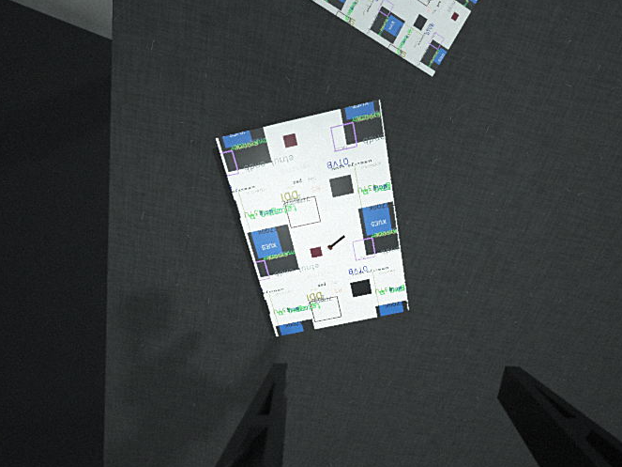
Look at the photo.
The camera is separated from the bolt seen at <338, 241> by 33.7 centimetres.
The distance between the camera and the book seen at <314, 208> comes out to 32.8 centimetres.
Going straight from the book seen at <314, 208> to the bolt seen at <338, 241> covers 4.1 centimetres.
Of the surface at <158, 182> and the surface at <3, 142>, the more distant from the viewpoint is the surface at <3, 142>.
Measured in 3D, the distance from the surface at <328, 168> to the surface at <158, 182> is 17.7 centimetres.
